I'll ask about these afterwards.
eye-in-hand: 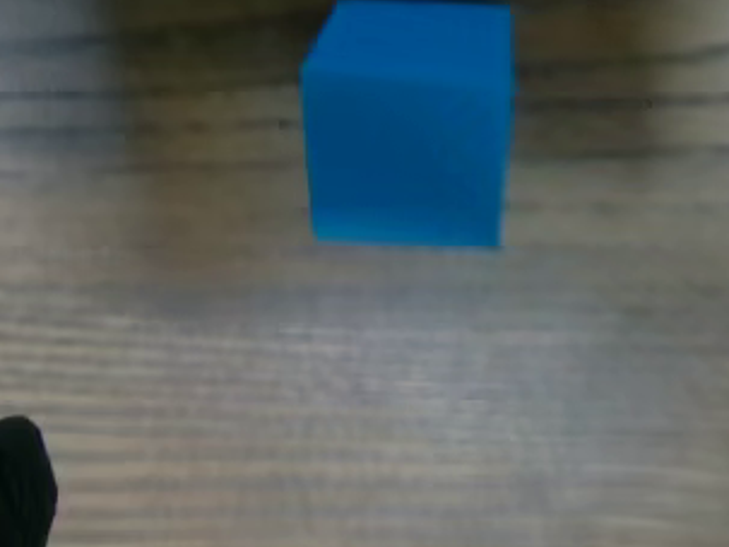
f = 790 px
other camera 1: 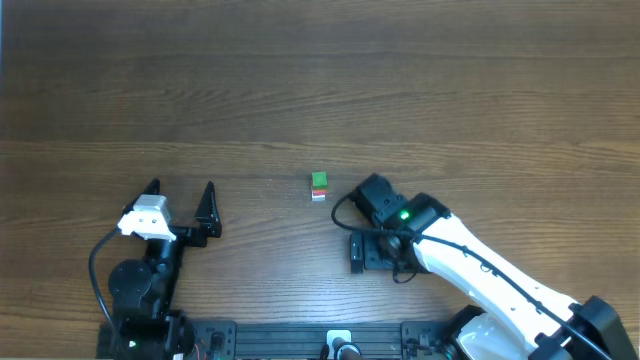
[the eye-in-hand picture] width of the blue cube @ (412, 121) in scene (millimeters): 26
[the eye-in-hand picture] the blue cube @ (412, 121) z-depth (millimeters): 97
